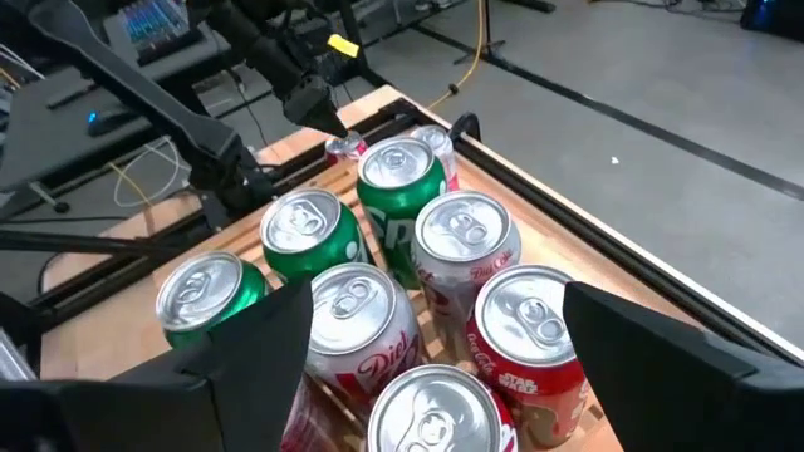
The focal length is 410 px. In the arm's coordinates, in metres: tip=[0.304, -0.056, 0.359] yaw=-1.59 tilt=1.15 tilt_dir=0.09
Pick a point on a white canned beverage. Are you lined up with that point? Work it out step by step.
White canned beverage: pixel (364, 332)
Where the gripper would land, going straight down: (479, 404)
Gap right in the picture ~ -0.051 m
Gap up in the picture ~ 0.038 m
Picture right, in the arm's axes = (cos(yaw), sin(yaw)) = (cos(-1.59), sin(-1.59)) = (-0.019, -1.000)
Picture up, in the arm's axes = (-sin(yaw), cos(yaw)) = (1.000, -0.019)
Move = gap right * picture right + gap up * picture up = -0.051 * (-0.019, -1.000) + 0.038 * (1.000, -0.019) = (0.039, 0.050) m
Goal = tip + move = (0.304, -0.056) + (0.039, 0.050) = (0.343, -0.006) m
Length of the move = sqrt(0.039**2 + 0.050**2) = 0.063 m
Lined up (within 0.02 m)? 0.063 >= 0.02, so no
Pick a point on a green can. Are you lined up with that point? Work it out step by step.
Green can: pixel (216, 284)
Where the gripper would land, going straight down: (479, 404)
Gap right in the picture ~ -0.144 m
Gap up in the picture ~ 0.077 m
Picture right, in the arm's axes = (cos(yaw), sin(yaw)) = (cos(-1.59), sin(-1.59)) = (-0.019, -1.000)
Picture up, in the arm's axes = (-sin(yaw), cos(yaw)) = (1.000, -0.019)
Move = gap right * picture right + gap up * picture up = -0.144 * (-0.019, -1.000) + 0.077 * (1.000, -0.019) = (0.080, 0.143) m
Goal = tip + move = (0.304, -0.056) + (0.080, 0.143) = (0.384, 0.087) m
Length of the move = sqrt(0.080**2 + 0.143**2) = 0.164 m
Lined up (within 0.02 m)? 0.164 >= 0.02, so no
